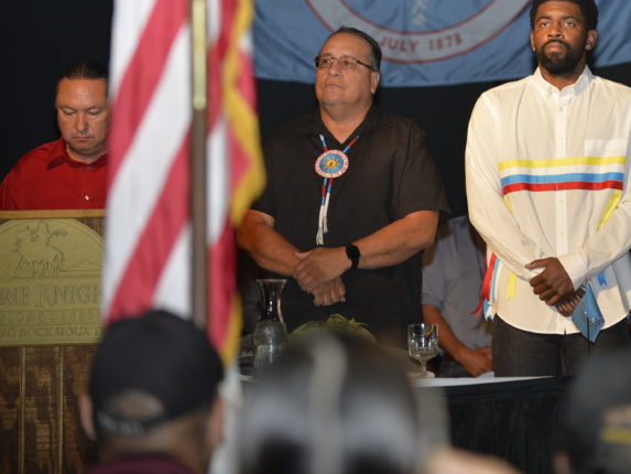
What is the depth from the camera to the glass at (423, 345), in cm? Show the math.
Edge pixels: (424, 322), (427, 375)
Actual size across the view ≈ 14.9 cm
Size in pixels = √((427 - 424)² + (375 - 322)²) = 53 px
Focal length ≈ 3440 px
Distance = focal length · actual size / size in pixels = 3440 · 14.9 / 53 = 967.1 cm
